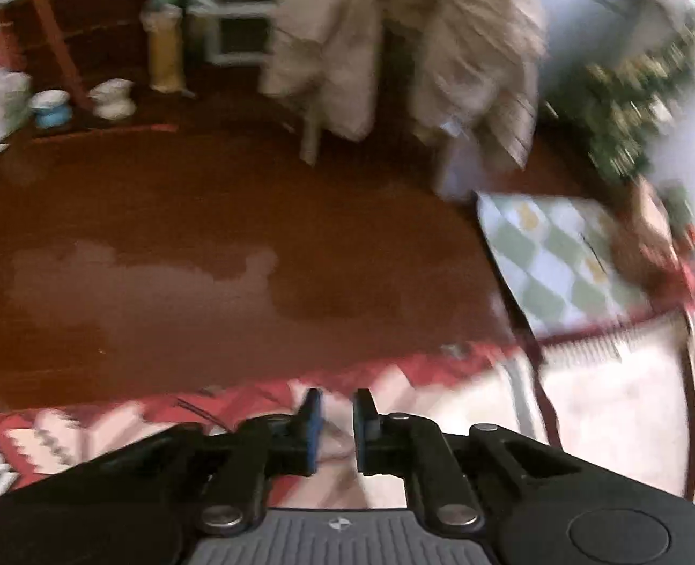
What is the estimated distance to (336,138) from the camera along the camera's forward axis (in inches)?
44.43

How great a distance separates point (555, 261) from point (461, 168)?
1.277 ft

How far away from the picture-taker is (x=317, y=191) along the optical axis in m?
1.004

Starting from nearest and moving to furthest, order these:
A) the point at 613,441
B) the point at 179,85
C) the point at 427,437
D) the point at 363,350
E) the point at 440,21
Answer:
the point at 427,437
the point at 613,441
the point at 440,21
the point at 363,350
the point at 179,85

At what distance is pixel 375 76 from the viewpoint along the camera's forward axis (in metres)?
0.785

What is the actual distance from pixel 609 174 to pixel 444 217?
684mm

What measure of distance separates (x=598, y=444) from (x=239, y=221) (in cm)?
87.1

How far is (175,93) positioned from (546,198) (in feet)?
4.163

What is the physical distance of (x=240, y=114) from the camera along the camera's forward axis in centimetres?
115.1

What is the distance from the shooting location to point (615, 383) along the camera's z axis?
20.7 cm

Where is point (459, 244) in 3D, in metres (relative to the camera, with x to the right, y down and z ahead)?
(0.280, -0.097, 0.975)

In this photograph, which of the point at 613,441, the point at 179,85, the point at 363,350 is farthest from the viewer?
the point at 179,85

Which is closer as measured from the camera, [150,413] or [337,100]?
[150,413]

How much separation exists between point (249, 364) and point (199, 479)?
0.689m

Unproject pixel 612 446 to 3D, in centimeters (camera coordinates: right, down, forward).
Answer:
(15.8, 9.4, 18.2)

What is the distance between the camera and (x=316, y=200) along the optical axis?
38.83 inches

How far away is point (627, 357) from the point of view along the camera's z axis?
0.722 ft

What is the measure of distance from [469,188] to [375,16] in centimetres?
58.5

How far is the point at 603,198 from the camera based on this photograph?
3.991 feet

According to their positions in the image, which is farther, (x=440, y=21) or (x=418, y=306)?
(x=418, y=306)

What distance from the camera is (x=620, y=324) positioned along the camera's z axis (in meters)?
0.235

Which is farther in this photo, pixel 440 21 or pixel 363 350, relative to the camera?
pixel 363 350

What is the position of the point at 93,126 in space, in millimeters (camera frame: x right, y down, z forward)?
(-831, -528, 1047)
